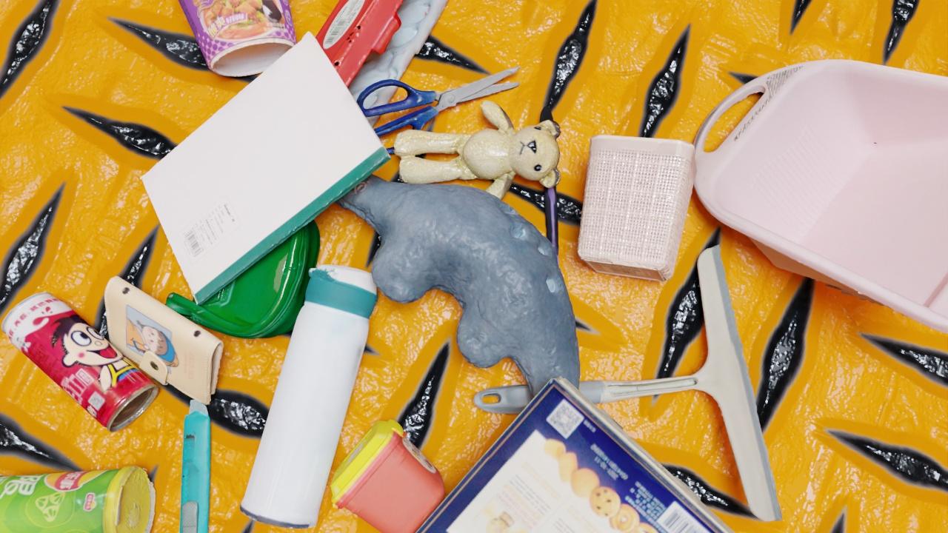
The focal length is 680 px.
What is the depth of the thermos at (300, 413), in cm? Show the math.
Edge pixels: (348, 267), (275, 526)
Physical size across the view: about 23.8 cm
Size in the image = sqrt((348 - 275)^2 + (526 - 267)^2) = 269 px
Depth = focal length * physical size / size in the image = 680 * 23.8 / 269 = 60.2 cm
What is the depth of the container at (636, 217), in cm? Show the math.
Edge pixels: (645, 137), (627, 276)
Physical size across the view: about 12.7 cm
Size in the image = sqrt((645 - 627)^2 + (276 - 137)^2) = 140 px
Depth = focal length * physical size / size in the image = 680 * 12.7 / 140 = 61.7 cm
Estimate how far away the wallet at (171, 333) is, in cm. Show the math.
Edge pixels: (105, 306), (218, 375)
Physical size across the view: about 11.8 cm
Size in the image = sqrt((218 - 105)^2 + (375 - 306)^2) = 132 px
Depth = focal length * physical size / size in the image = 680 * 11.8 / 132 = 60.8 cm
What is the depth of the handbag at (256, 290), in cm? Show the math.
Edge pixels: (166, 305), (317, 227)
Physical size across the view: about 15.3 cm
Size in the image = sqrt((317 - 166)^2 + (305 - 227)^2) = 170 px
Depth = focal length * physical size / size in the image = 680 * 15.3 / 170 = 61.2 cm
